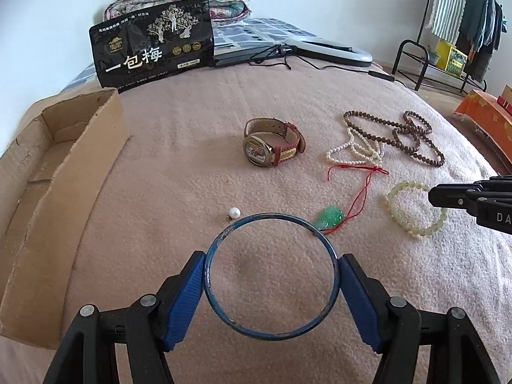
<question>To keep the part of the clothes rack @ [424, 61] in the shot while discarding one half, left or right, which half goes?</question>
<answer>left</answer>
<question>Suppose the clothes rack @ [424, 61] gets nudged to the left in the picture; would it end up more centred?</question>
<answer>yes</answer>
